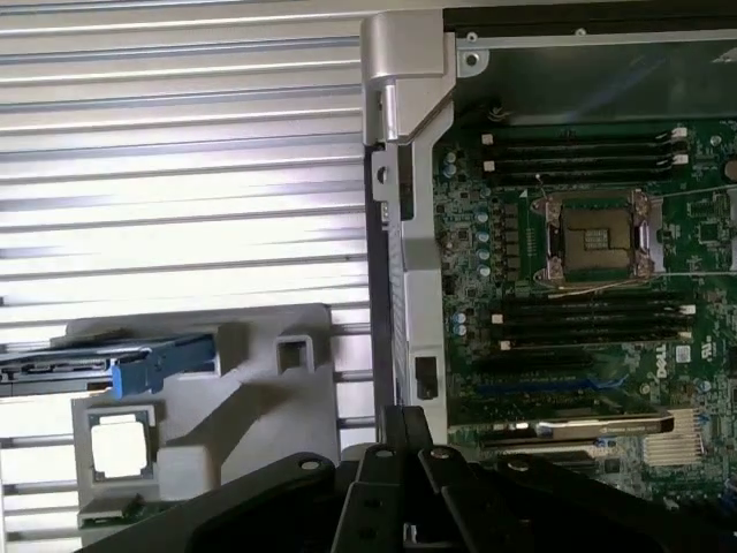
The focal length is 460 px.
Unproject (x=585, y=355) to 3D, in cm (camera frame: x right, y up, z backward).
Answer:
(17.4, -5.9, -36.0)

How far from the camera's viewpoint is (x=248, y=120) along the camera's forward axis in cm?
37.0

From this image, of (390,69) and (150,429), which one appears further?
(150,429)

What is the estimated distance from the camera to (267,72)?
0.37 metres

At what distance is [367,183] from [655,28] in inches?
8.02

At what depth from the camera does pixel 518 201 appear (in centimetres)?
35.7

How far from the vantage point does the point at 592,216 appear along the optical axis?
357 mm

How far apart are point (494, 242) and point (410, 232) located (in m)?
0.16

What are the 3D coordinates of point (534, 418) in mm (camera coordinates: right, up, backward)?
(108, -89, -293)

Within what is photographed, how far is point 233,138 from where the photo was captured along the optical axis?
1.215 feet

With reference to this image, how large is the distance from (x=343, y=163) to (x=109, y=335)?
232 millimetres

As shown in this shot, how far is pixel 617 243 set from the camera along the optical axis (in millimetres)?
356

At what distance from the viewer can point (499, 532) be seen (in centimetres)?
7.3

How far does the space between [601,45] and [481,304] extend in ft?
0.65

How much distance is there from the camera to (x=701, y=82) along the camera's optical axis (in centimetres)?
28.0

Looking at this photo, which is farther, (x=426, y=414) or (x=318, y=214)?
(x=318, y=214)

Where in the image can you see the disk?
[111, 361]
